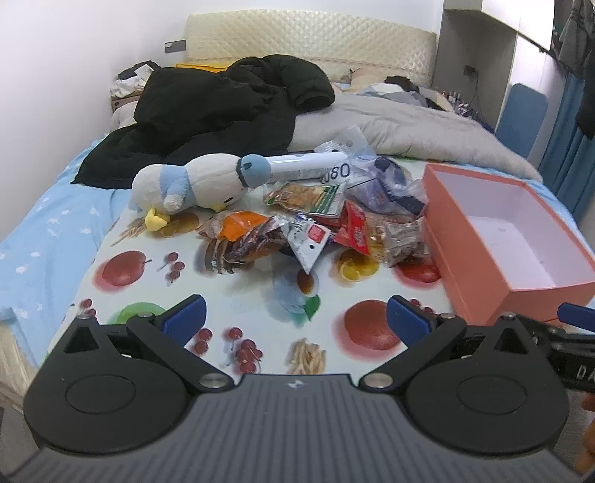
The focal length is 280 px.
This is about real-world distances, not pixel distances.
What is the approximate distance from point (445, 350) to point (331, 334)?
0.28 meters

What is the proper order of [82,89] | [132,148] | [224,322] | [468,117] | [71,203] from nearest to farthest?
[224,322] < [71,203] < [132,148] < [82,89] < [468,117]

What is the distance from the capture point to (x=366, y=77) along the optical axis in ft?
5.10

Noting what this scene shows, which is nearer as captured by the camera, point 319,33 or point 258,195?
point 258,195

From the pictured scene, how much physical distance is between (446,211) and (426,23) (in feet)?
6.47

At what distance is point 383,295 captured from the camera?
39.0 cm

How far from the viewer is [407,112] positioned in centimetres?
95.4

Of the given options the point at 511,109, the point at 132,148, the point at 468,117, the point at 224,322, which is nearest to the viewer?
the point at 224,322

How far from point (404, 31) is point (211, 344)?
212.5 cm

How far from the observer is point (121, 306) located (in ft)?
1.10

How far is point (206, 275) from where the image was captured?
40.3 cm

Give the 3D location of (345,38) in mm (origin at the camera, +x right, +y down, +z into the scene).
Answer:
(328, -1320, 1529)

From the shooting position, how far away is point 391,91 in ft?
3.87

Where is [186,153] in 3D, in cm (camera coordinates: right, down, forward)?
(-26.4, -19.0, 60.8)

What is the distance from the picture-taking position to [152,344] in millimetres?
71

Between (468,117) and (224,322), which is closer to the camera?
(224,322)

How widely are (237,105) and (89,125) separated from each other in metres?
1.24

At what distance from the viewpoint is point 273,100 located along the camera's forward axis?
749 millimetres

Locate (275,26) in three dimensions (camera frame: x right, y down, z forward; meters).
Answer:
(-0.148, -1.377, 1.472)

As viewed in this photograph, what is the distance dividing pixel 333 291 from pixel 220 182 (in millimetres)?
263

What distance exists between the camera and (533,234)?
0.47 meters

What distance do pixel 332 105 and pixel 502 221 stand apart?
598 mm

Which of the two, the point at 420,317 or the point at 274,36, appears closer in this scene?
the point at 420,317
